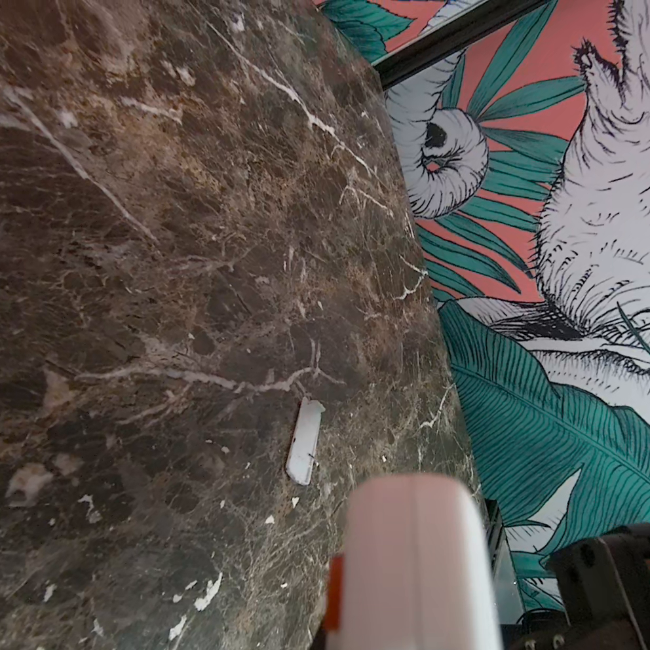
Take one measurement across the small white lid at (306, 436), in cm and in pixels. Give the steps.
Physical span ≈ 6.4 cm
Endpoints: (296, 482), (316, 400)
Span in pixels = √((316 − 296)² + (482 − 400)²) = 84 px
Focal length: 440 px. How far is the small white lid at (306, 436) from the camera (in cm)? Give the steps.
Depth = focal length × physical span / span in pixels = 440 × 6.4 / 84 = 33.5 cm
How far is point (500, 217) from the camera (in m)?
0.73
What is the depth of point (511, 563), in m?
0.81
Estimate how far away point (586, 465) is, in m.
0.76
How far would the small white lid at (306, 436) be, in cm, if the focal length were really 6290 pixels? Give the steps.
Depth = focal length × physical span / span in pixels = 6290 × 6.4 / 84 = 479.2 cm
